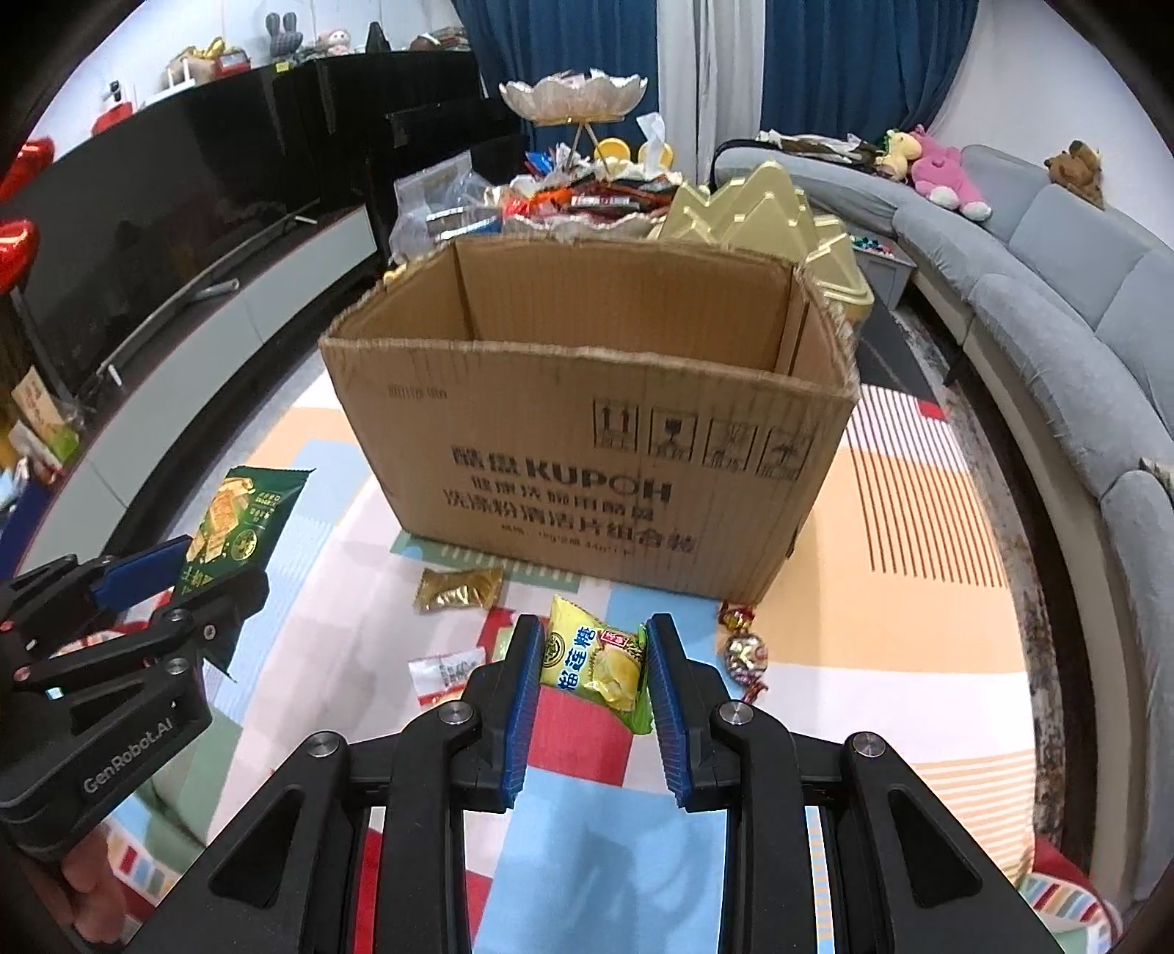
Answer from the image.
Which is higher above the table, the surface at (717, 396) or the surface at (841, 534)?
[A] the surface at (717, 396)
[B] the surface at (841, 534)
A

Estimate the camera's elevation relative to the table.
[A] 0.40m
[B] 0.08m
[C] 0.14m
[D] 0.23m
D

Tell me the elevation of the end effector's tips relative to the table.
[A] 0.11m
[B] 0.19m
A

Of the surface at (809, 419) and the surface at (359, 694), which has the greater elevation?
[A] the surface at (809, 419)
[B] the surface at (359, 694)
A

